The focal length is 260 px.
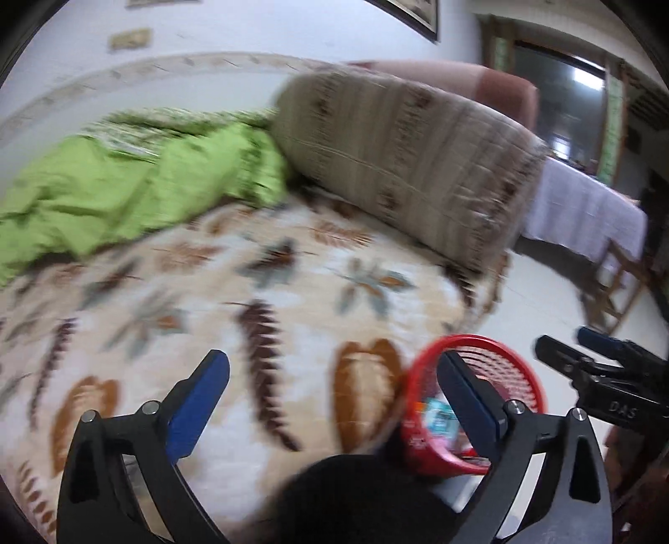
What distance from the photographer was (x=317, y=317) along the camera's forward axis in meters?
0.361

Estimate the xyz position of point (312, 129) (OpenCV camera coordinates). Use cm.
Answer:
(-6.1, -42.1, 63.9)

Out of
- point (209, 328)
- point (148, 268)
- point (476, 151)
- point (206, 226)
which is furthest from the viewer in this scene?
point (206, 226)

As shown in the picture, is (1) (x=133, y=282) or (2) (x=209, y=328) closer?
(2) (x=209, y=328)

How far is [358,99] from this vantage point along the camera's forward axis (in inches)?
20.27

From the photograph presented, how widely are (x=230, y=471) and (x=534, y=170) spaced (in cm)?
61.9

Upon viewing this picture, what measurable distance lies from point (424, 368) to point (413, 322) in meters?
0.087

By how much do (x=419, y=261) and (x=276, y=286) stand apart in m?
0.289

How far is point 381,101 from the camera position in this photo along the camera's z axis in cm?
48.3

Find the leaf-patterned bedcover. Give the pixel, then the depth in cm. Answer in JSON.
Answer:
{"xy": [251, 292], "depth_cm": 40.1}

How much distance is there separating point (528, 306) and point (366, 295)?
118.0 centimetres

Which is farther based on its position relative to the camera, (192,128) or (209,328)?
(192,128)

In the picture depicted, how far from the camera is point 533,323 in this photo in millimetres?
970

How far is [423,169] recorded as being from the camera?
1.559 feet

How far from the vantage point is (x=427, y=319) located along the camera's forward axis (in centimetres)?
38.1

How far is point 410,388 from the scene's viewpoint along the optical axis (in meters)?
0.265

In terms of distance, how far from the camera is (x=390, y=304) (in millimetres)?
397

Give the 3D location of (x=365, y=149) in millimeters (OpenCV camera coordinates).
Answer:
(77, -314, 565)
